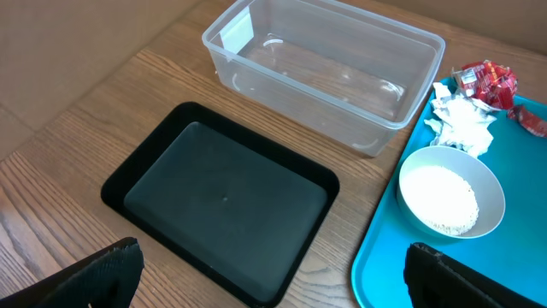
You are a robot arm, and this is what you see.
Input: Verify: point (411, 127) has smaller depth from the camera than point (170, 274). (Y/N)
Output: N
Input: Which has more distance from the camera: point (472, 228) or point (487, 16)?
Output: Point (487, 16) is deeper.
Input: checking depth order, point (126, 136) or point (138, 249) nearer the camera?
Output: Pretty sure it's point (138, 249).
Input: Would point (484, 230) be more than 200 mm from the camera in this shot? (Y/N)
Output: Y
Input: I'm wondering how far point (484, 230) is from point (472, 228).
Output: Around 15 mm, point to point.
Input: how far is point (411, 127) from point (138, 249) in real life
Output: Estimated: 435 mm.
Input: What is the true 3D distance from point (487, 16) to point (170, 274)?
Output: Best guess: 689 mm.
